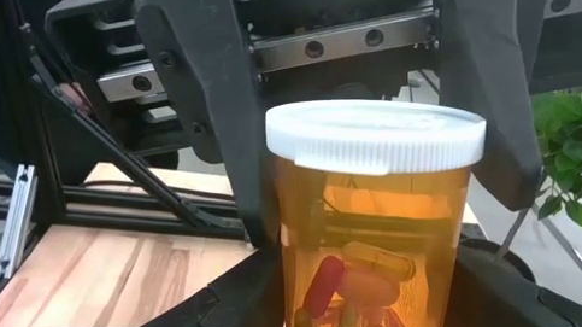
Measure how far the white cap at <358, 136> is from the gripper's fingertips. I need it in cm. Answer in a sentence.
The distance separating the white cap at <358, 136> from the fingertips is 5.1 centimetres.
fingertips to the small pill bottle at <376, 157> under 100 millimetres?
yep
